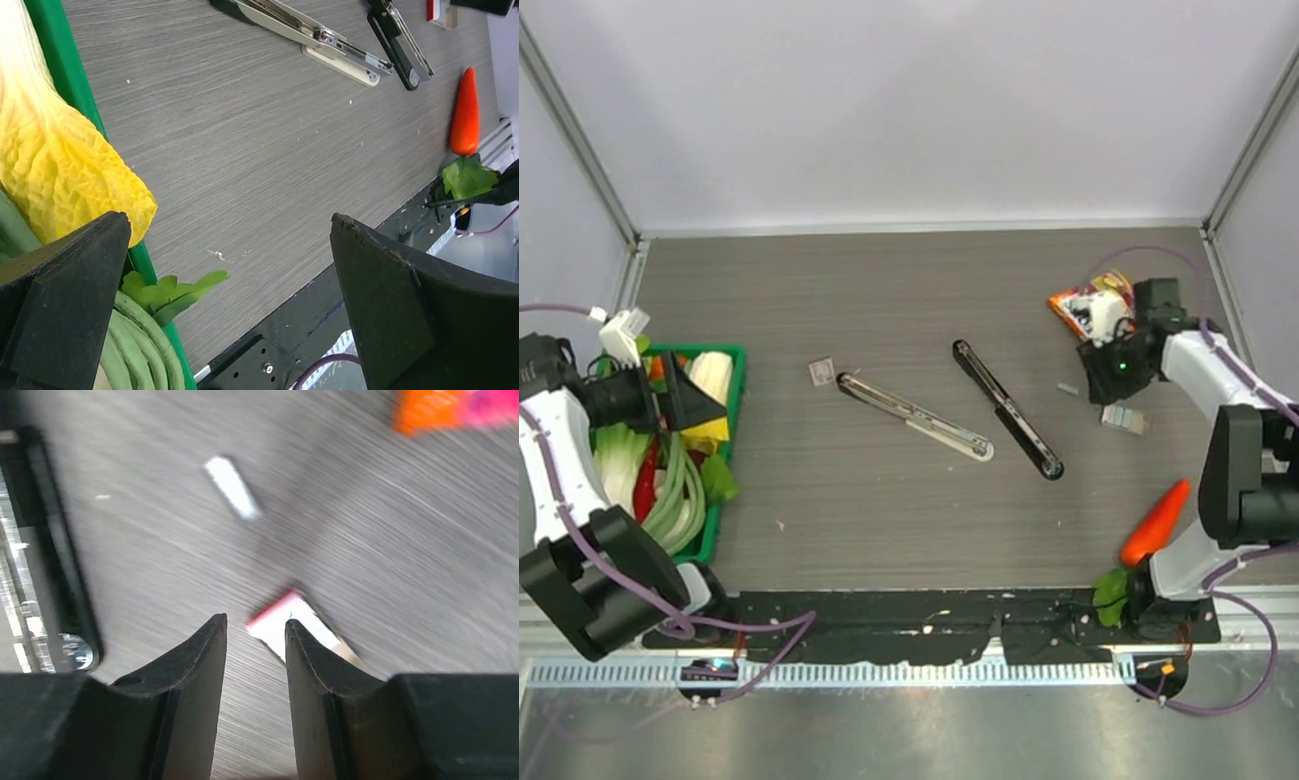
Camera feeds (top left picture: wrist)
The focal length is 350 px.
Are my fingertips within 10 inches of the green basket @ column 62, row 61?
yep
